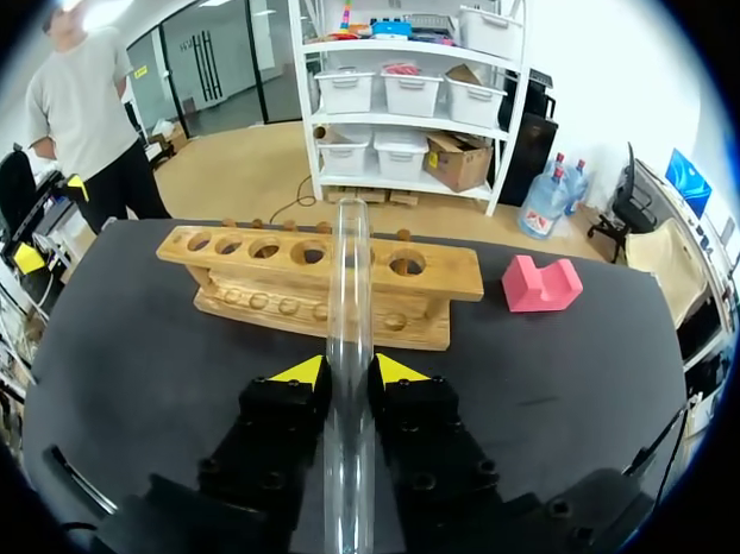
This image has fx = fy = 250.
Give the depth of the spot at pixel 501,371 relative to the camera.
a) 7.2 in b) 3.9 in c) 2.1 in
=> a
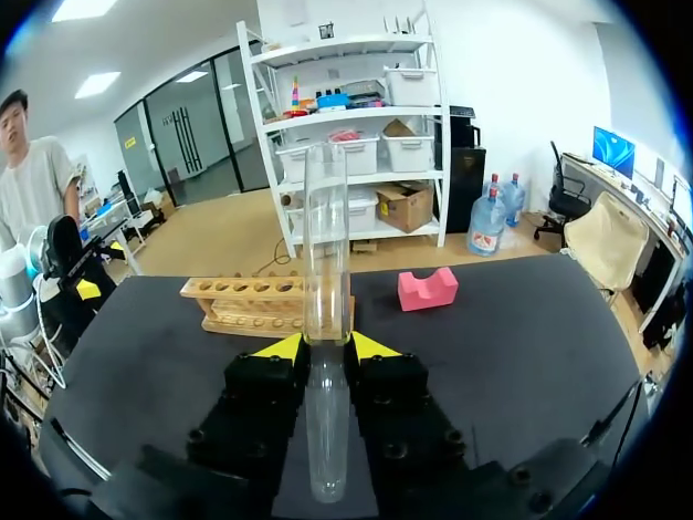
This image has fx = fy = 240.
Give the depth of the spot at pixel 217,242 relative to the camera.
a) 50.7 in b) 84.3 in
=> b
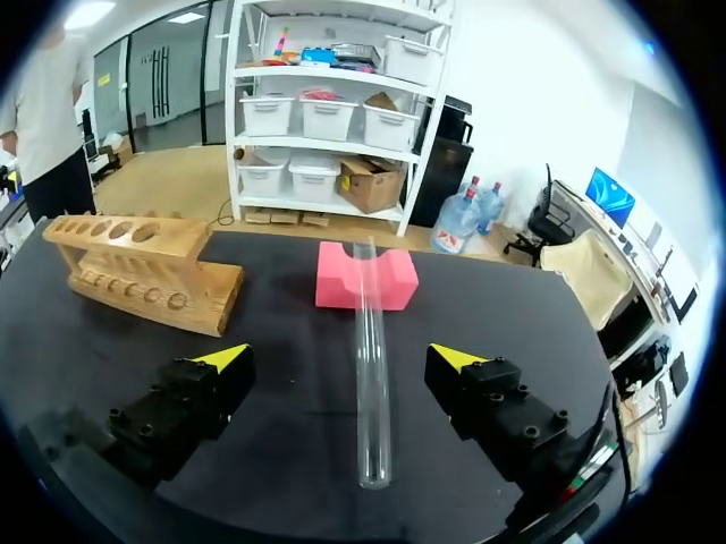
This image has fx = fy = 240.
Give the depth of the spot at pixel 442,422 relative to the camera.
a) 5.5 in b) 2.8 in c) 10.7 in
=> a
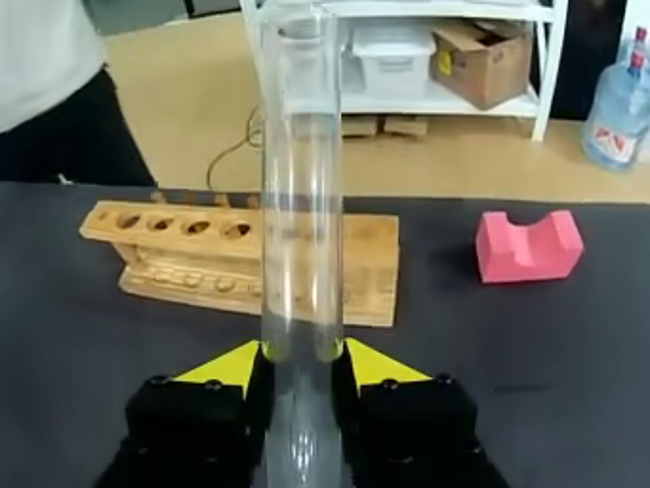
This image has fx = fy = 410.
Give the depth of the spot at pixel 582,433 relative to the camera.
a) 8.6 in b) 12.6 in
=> a
